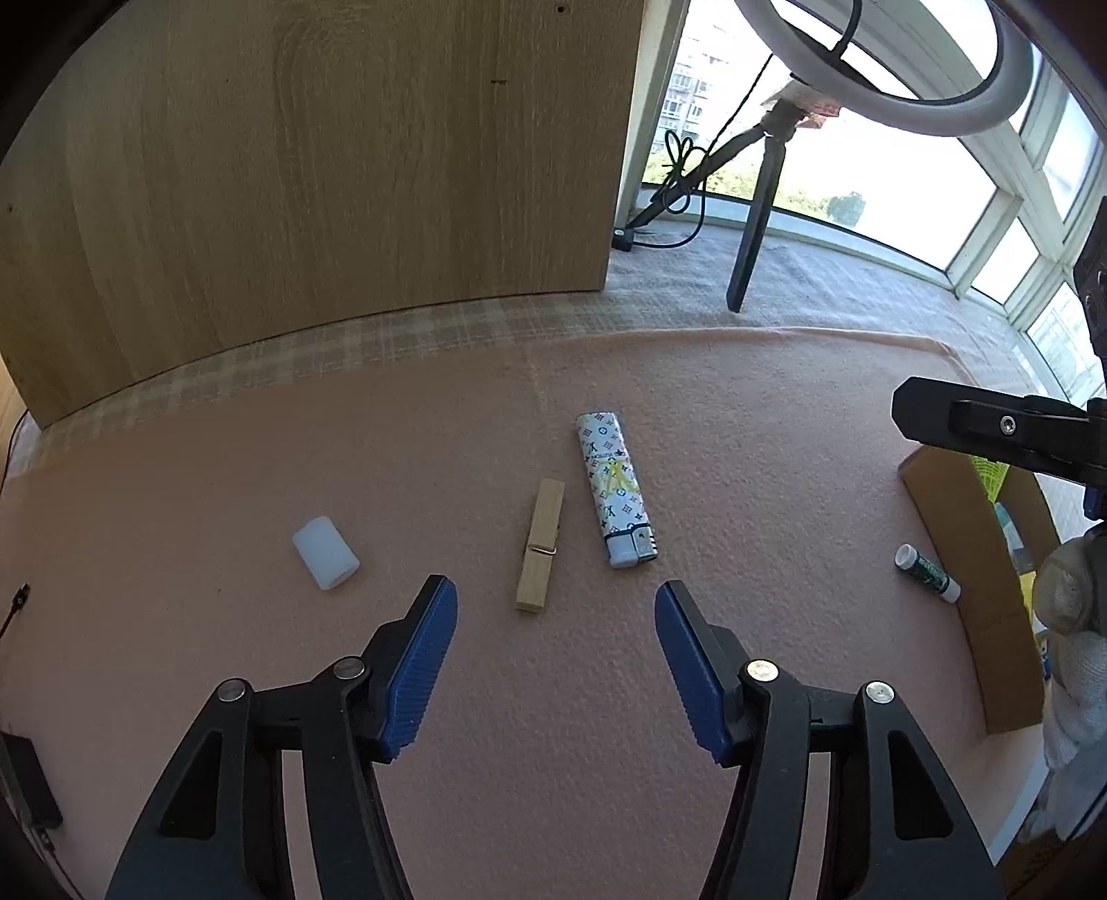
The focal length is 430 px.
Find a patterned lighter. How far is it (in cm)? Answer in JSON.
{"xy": [615, 490], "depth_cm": 20.0}
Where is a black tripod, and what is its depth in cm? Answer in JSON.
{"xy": [750, 229], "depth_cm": 28.1}
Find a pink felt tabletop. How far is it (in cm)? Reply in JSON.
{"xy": [553, 761], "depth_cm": 14.5}
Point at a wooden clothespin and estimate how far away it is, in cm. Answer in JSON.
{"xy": [540, 546], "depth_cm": 18.0}
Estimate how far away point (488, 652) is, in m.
0.166
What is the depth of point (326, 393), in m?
0.220
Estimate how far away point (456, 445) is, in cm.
21.4
